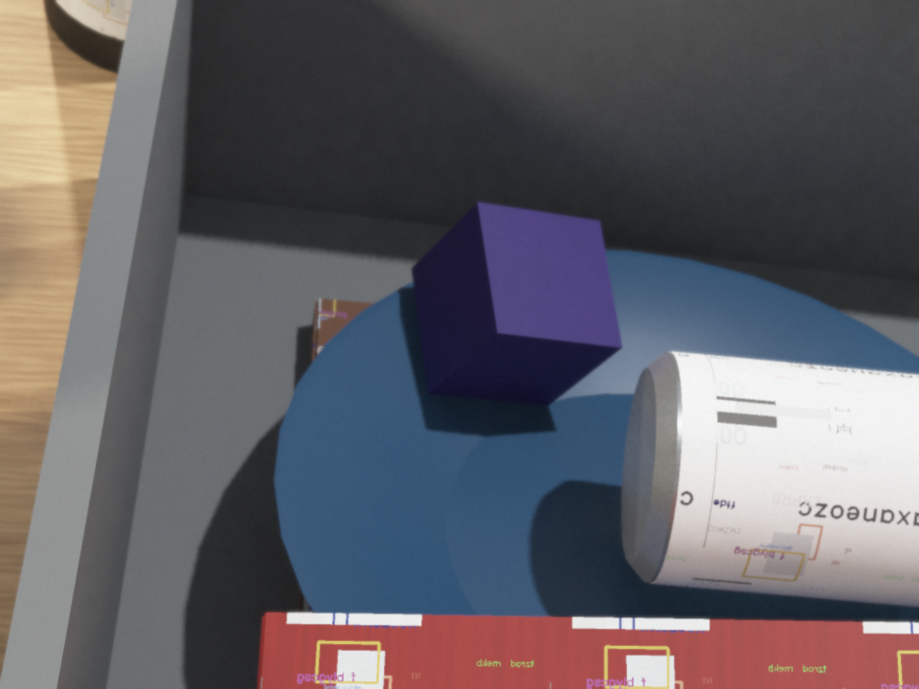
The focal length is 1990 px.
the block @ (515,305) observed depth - 479 mm.
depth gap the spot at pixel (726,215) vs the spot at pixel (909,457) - 133 mm.
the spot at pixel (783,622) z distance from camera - 376 mm.
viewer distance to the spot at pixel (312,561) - 443 mm.
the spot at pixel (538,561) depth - 475 mm.
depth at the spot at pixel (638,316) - 539 mm.
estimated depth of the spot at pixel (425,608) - 449 mm.
